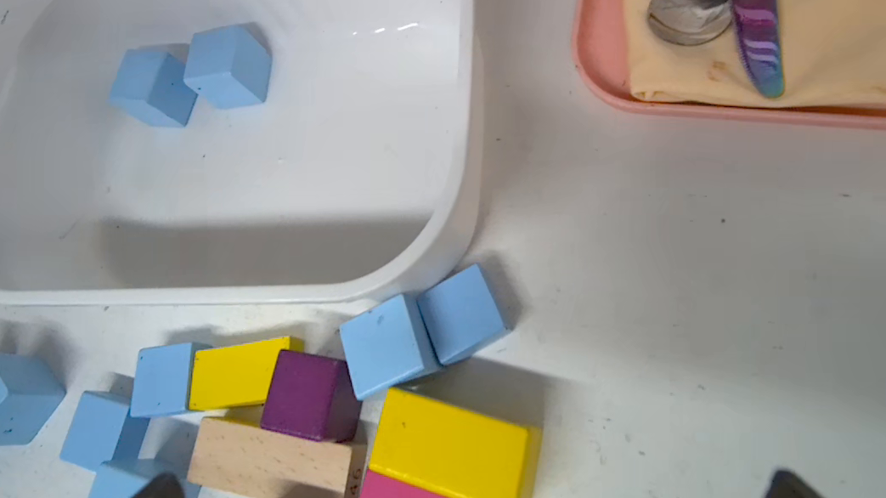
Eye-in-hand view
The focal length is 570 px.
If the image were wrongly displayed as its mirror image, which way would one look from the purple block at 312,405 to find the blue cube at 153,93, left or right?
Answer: right
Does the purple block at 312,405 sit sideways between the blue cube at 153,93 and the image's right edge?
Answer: yes
